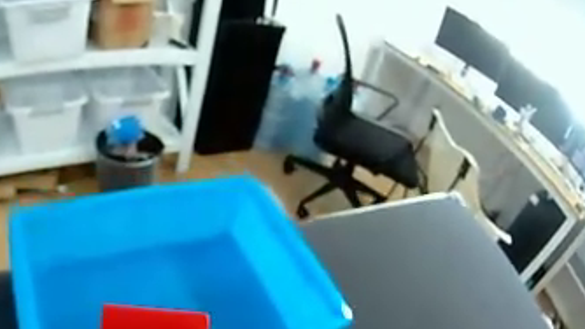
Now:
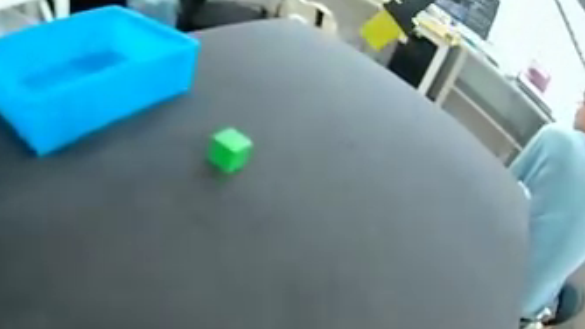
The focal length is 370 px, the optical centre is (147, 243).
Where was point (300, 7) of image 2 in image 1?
[446, 150]
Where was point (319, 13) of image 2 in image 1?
[466, 162]
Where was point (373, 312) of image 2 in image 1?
out of view
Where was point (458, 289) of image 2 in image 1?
out of view
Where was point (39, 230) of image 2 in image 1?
out of view
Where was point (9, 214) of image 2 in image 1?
out of view
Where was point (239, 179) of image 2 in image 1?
out of view
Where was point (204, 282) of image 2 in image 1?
out of view
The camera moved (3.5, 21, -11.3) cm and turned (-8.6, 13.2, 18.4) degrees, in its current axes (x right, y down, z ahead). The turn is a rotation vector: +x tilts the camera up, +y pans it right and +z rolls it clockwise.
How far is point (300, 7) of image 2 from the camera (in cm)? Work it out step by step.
Match in image 1: (446, 150)
Lens distortion: too large to triangulate
Estimated depth ~ 133.5 cm
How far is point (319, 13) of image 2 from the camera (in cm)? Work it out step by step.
Match in image 1: (466, 162)
Lens distortion: too large to triangulate
Estimated depth ~ 121.6 cm
